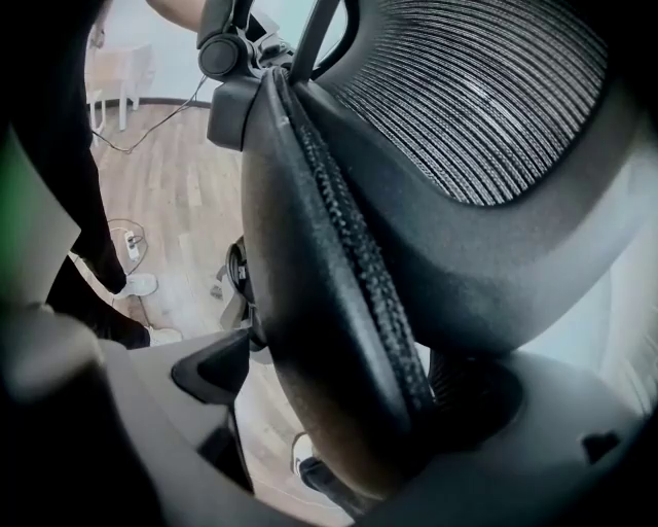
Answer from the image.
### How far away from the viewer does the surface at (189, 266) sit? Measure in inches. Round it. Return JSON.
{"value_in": 27}

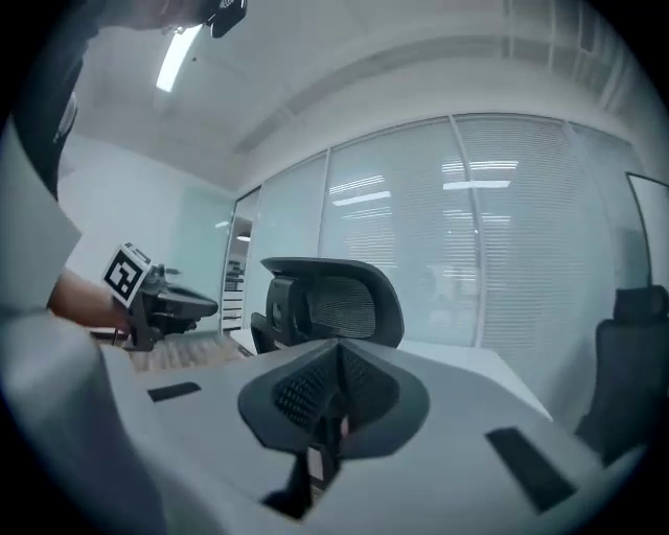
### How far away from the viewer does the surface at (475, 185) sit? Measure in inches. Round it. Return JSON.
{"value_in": 27}

